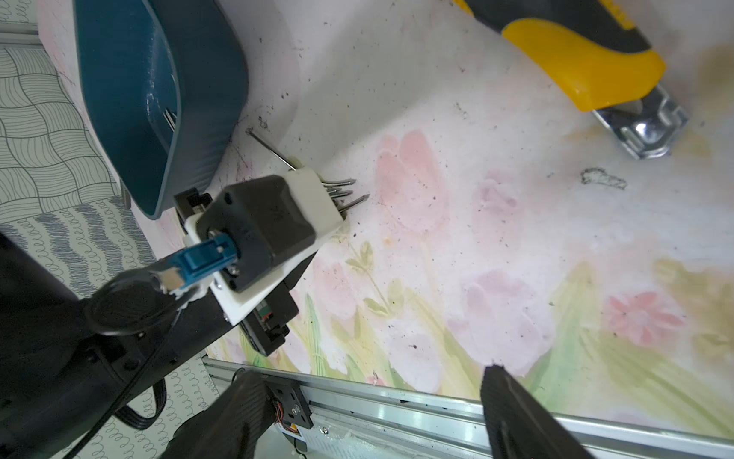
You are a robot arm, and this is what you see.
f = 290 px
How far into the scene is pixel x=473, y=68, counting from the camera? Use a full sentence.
In camera coordinates, pixel x=473, y=68 has a depth of 5.8in.

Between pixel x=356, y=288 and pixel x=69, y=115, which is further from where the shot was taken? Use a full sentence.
Of pixel x=69, y=115 and pixel x=356, y=288, the more remote from the camera is pixel x=69, y=115.

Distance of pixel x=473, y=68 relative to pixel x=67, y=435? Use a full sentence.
The direct distance between pixel x=67, y=435 and pixel x=473, y=68 works out to 10.3in.

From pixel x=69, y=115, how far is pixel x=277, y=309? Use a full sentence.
The estimated distance from pixel x=277, y=309 to pixel x=69, y=115 is 30.6in.

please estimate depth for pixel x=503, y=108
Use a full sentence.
Relative to the camera, pixel x=503, y=108 sits at a depth of 5.8in.

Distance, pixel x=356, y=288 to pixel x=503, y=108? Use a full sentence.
In the real scene, pixel x=356, y=288 and pixel x=503, y=108 are separated by 7.2in, point to point.

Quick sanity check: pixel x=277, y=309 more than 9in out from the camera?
no

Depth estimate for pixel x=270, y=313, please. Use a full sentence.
From the viewpoint of this photo, pixel x=270, y=313 is 6.7in away.

